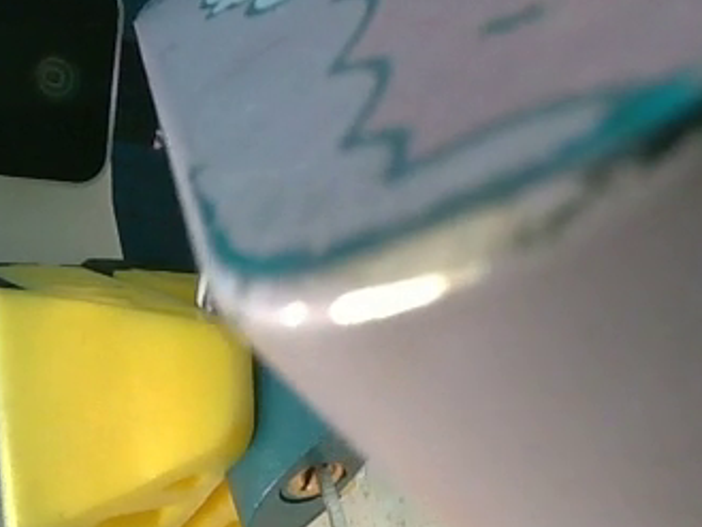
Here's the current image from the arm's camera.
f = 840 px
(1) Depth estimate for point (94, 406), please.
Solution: ~10.4 centimetres
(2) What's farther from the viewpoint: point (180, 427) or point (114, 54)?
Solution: point (114, 54)
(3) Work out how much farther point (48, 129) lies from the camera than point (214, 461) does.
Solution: ~7.3 centimetres
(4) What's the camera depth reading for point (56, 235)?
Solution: ~17.9 centimetres
